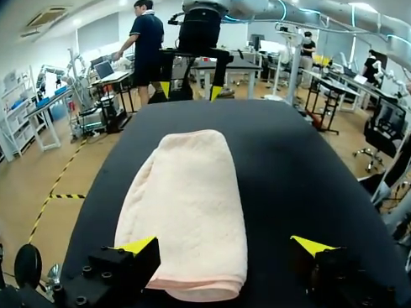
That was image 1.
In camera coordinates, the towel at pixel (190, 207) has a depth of two hundred eighty-nine millimetres.
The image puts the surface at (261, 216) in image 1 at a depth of two hundred eighty-nine millimetres.
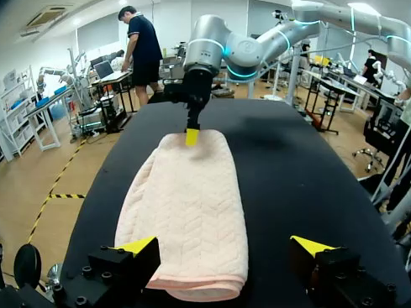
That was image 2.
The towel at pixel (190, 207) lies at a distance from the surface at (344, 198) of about three hundred thirty-seven millimetres.
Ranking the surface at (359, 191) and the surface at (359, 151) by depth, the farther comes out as the surface at (359, 151).
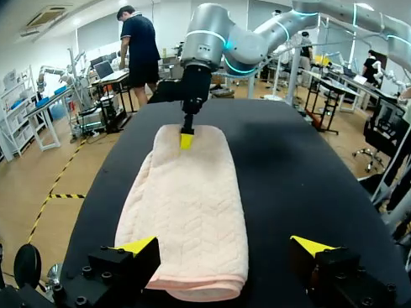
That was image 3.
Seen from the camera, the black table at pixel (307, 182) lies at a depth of three hundred fifty millimetres.
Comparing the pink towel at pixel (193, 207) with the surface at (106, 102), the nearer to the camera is the pink towel at pixel (193, 207).
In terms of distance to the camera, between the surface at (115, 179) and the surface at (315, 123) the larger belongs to the surface at (315, 123).
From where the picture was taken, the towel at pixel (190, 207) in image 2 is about two hundred eighty-four millimetres away.
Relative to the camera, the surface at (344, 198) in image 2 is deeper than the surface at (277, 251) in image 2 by seventy millimetres.
